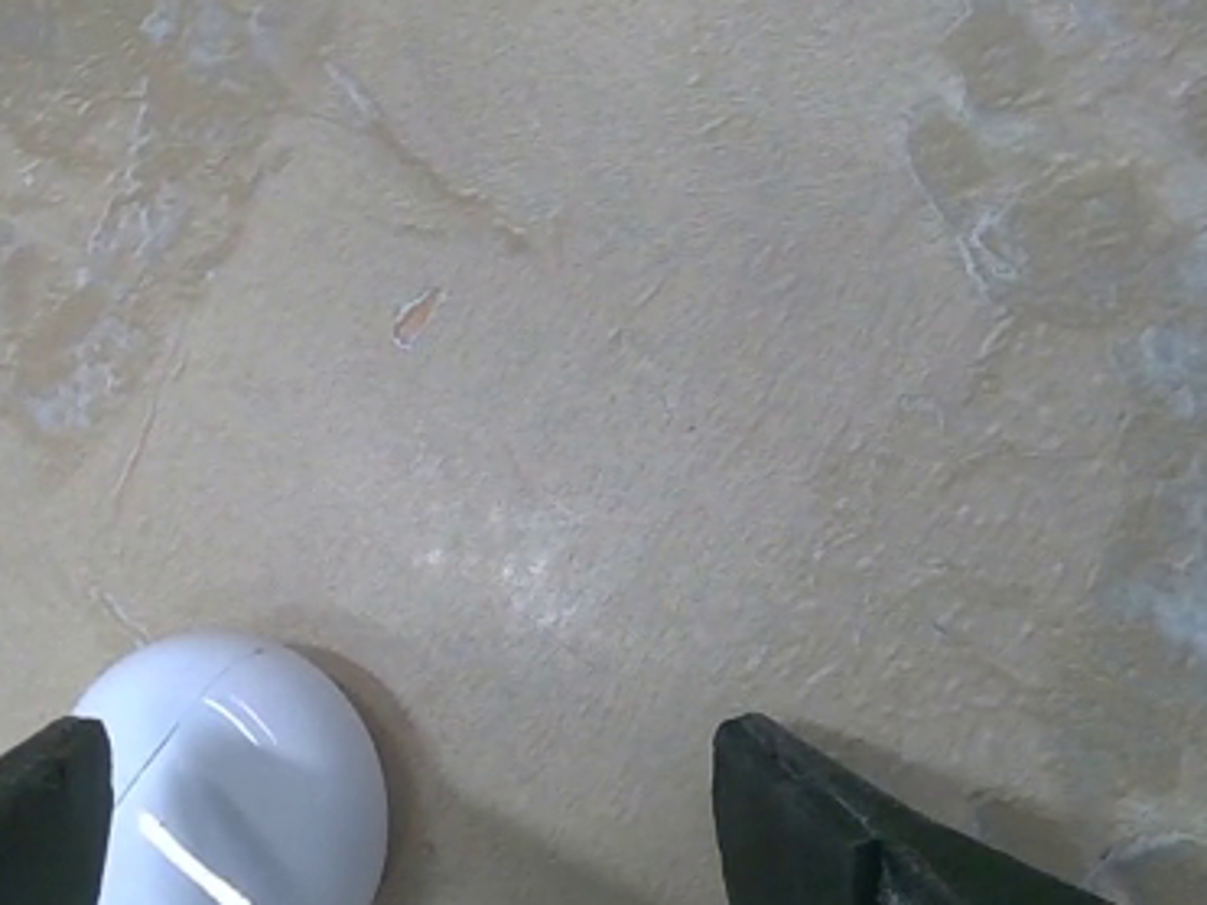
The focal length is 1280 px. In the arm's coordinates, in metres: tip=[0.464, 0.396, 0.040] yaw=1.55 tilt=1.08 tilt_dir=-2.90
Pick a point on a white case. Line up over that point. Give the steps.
White case: at (232, 815)
Spot straight below the gripper: (481, 745)
Error right in the image ~ -0.026 m
Error up in the image ~ -0.009 m
Image right, in the arm's axes = (cos(yaw), sin(yaw)) = (cos(1.55), sin(1.55)) = (0.021, 1.000)
Image up, in the arm's axes = (-sin(yaw), cos(yaw)) = (-1.000, 0.021)
Move = error right * image right + error up * image up = -0.026 * (0.021, 1.000) + (-0.009) * (-1.000, 0.021) = (0.008, -0.026) m
Goal = tip + move = (0.464, 0.396) + (0.008, -0.026) = (0.472, 0.370) m
Distance to move = sqrt(0.008**2 + (-0.026)**2) = 0.027 m
Lined up to begin with (within 0.02 m)? 0.027 >= 0.02, so no
